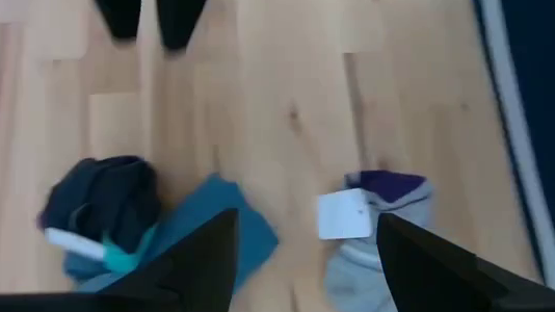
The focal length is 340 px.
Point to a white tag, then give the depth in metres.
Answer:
(342, 215), 0.255 metres

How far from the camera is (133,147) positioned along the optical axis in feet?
0.93

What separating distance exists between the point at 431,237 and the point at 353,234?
166mm

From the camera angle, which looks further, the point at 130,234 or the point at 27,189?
the point at 27,189

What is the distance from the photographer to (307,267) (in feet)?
0.88

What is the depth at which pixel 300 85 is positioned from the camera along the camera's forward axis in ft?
0.99

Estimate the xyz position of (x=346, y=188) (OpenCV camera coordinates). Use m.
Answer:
(0.054, 0.026, 0.260)

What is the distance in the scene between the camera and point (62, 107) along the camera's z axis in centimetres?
28.8

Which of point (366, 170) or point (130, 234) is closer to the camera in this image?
point (130, 234)

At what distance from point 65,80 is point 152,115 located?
0.08 m

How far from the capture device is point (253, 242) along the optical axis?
9.62 inches

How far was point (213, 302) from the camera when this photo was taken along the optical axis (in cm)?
7.7

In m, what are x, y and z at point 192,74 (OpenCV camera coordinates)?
(-0.074, -0.071, 0.299)

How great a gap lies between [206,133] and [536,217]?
11.04 inches

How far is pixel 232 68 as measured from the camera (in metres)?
0.30

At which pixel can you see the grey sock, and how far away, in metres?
[359, 286], 0.240 metres

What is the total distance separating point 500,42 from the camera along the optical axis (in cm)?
29.0

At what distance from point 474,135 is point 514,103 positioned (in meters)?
0.04
